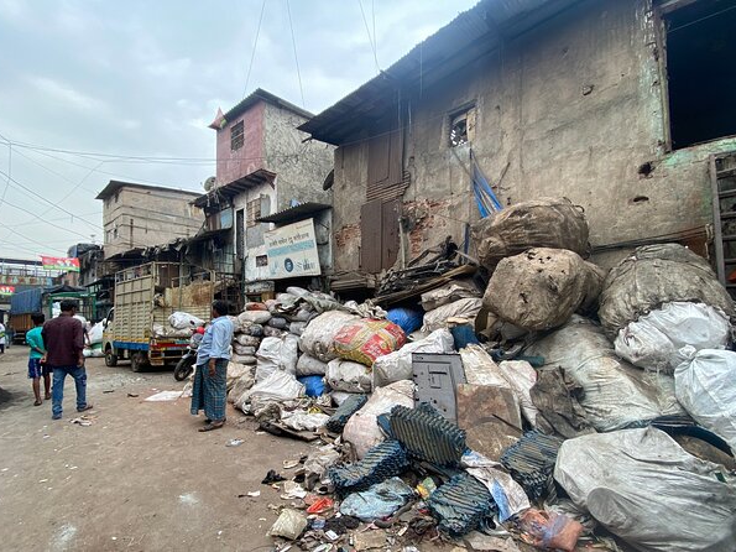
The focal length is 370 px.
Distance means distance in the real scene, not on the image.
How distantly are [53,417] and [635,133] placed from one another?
8.77 meters

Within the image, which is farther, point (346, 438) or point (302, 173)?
point (302, 173)

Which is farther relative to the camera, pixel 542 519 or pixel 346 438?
pixel 346 438

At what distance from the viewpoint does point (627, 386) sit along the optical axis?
2.85 meters

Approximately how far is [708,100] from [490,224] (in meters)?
5.70

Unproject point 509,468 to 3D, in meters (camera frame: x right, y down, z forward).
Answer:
(0.93, 1.27, 2.45)

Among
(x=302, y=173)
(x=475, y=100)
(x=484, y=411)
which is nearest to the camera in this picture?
(x=484, y=411)

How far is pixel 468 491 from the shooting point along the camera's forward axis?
7.48 feet

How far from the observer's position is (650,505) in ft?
6.00

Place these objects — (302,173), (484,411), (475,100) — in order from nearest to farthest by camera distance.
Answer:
(484,411), (475,100), (302,173)

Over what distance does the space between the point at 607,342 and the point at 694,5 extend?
4528mm

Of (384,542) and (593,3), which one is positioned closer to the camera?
(384,542)

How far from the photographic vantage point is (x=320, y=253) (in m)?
10.5

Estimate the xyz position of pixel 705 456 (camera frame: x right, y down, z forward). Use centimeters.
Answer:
(198, 106, 214)

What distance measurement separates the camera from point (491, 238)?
446cm

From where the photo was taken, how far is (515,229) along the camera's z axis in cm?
424

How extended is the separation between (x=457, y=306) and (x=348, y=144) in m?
6.21

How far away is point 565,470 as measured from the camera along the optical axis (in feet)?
7.15

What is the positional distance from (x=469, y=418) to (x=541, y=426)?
1.87 feet

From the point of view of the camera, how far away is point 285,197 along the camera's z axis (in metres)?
13.6

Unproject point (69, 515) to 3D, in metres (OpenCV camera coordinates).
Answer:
(-2.06, 1.65, 2.64)

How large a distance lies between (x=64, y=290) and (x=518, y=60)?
24263 millimetres

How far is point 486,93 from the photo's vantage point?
680 centimetres
